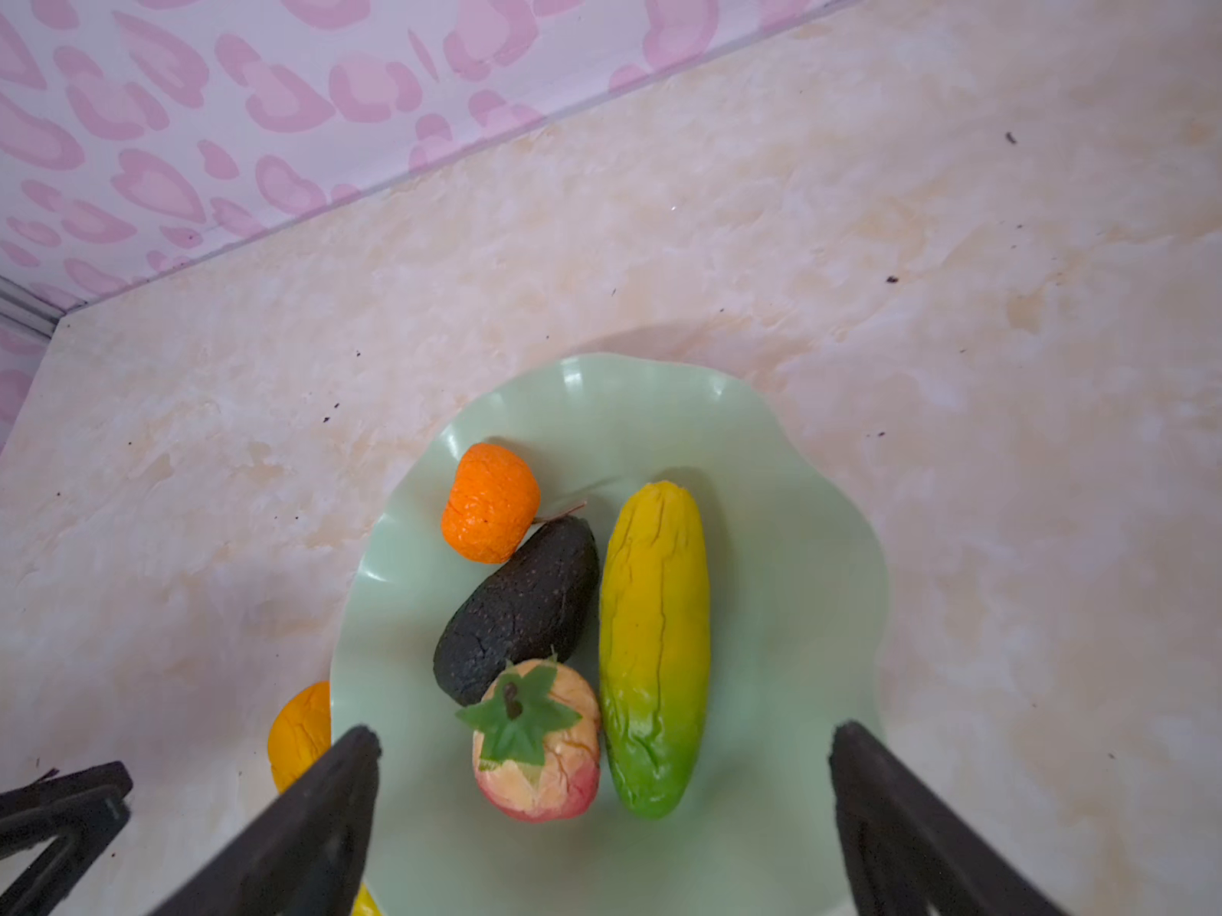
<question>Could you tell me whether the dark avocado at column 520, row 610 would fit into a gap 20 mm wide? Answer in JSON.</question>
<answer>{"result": false}</answer>
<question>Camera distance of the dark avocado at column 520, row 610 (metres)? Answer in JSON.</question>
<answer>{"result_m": 0.219}</answer>
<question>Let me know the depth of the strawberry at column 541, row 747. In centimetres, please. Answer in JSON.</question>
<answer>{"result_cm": 17.9}</answer>
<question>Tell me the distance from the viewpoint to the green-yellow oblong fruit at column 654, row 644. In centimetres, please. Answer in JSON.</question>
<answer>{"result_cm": 19.6}</answer>
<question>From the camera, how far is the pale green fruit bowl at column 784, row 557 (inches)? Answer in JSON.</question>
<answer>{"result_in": 8.0}</answer>
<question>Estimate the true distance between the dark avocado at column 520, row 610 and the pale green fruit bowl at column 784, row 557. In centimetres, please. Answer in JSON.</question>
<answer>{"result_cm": 11.0}</answer>
